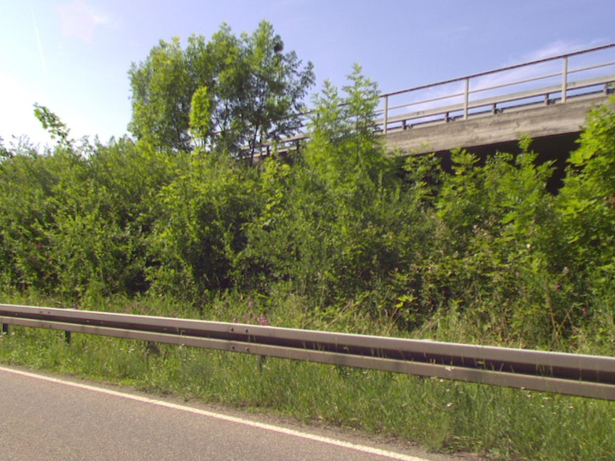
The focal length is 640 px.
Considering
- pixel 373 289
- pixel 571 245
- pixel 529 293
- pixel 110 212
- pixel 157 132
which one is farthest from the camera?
pixel 157 132

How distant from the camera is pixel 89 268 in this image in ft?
44.4

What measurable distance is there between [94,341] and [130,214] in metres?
4.77

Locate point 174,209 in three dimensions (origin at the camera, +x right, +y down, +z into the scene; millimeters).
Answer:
(-2497, -383, 11904)

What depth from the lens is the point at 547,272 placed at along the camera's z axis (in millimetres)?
7949

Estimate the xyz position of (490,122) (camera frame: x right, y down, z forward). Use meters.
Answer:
(4.33, -2.48, 15.46)

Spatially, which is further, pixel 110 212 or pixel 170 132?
pixel 170 132

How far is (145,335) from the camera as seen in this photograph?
7745 mm

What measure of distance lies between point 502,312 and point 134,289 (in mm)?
7756

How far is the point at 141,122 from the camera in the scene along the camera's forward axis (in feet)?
56.7

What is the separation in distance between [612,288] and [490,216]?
2.19 metres

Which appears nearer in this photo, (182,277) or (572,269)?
(572,269)

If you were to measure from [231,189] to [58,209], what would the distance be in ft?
16.4

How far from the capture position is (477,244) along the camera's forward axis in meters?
9.57

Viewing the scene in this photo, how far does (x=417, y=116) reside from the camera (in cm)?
1811

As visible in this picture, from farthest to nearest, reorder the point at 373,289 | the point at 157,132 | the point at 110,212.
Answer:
the point at 157,132 → the point at 110,212 → the point at 373,289

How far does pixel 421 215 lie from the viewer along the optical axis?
10991 millimetres

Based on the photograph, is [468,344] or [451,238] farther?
[451,238]

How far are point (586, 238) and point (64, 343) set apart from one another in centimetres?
750

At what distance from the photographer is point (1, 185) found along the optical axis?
16.4 meters

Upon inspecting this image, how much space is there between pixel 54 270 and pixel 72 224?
1.23m

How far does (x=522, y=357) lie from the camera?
7.46 metres

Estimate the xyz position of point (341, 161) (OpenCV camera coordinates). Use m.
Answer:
(0.63, -1.24, 11.94)
